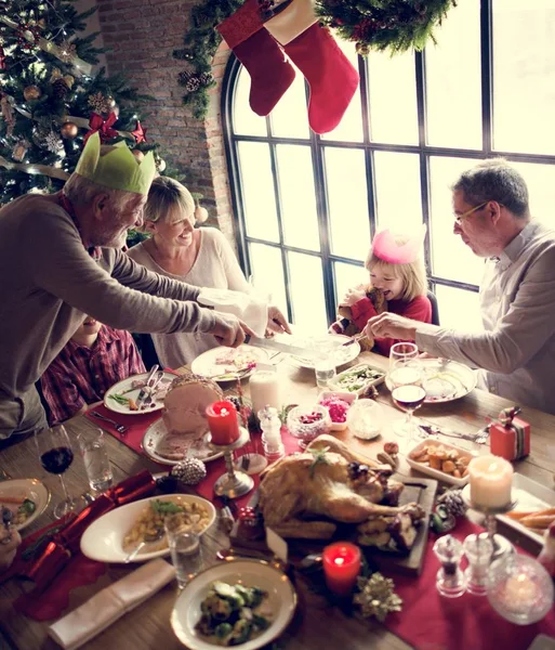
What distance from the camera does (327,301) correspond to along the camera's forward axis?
4.36m

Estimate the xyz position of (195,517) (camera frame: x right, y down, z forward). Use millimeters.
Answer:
(-208, 486, 1695)

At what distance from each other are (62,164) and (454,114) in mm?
2118

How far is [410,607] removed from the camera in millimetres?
1390

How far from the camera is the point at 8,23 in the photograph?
10.9 feet

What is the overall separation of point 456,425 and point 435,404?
14 centimetres

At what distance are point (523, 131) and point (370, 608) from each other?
2.38 meters

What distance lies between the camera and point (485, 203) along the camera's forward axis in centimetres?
225

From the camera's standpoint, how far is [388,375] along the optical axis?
6.44 feet

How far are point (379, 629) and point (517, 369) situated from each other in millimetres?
1249

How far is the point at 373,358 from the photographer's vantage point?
8.23ft

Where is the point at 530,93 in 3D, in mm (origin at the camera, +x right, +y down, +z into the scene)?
(1122, -1024, 2967)

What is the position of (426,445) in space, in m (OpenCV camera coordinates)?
(0.41, 0.33, 1.84)

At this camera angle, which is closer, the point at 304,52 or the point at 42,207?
the point at 42,207

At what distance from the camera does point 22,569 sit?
1.65m

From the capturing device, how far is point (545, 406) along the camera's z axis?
2.29 m

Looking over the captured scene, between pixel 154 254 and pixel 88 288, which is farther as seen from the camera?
pixel 154 254

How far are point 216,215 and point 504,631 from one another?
365cm

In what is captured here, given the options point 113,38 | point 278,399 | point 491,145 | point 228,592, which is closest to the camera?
point 228,592

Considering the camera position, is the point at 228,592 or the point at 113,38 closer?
the point at 228,592

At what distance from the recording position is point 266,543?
5.19ft

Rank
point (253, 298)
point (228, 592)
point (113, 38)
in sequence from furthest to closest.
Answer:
point (113, 38), point (253, 298), point (228, 592)

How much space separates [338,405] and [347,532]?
590 millimetres
